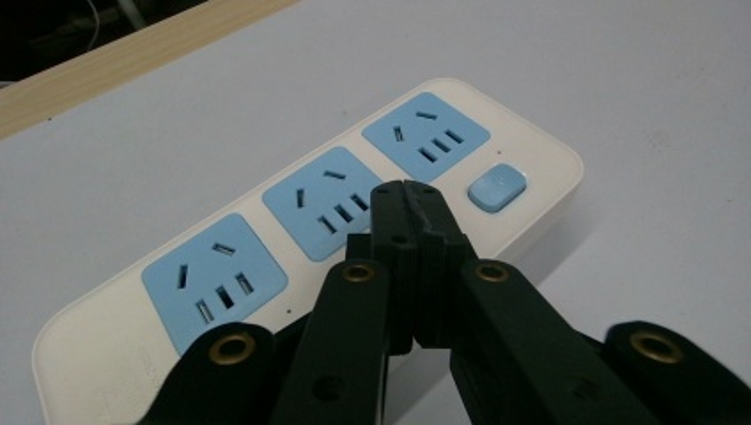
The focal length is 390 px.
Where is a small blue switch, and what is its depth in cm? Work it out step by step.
Location: (496, 188)
Opposite edges: (484, 175), (510, 201)
Size in the image = sqrt((510 - 484)^2 + (201 - 175)^2) = 37 px
Real size ≈ 1.2 cm
Distance from the camera = focal length * real size / size in the image = 390 * 1.2 / 37 = 12.6 cm
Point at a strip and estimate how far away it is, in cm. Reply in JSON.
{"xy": [310, 232], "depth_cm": 11.6}
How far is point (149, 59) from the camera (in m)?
0.26
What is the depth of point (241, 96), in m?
0.20
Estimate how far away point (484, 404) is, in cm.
6.7
